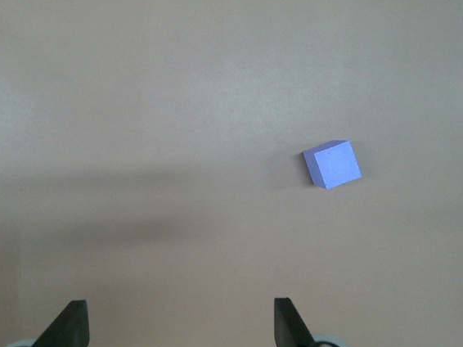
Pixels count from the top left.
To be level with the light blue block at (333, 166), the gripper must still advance 13.3 in.
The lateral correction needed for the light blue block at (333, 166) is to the right.
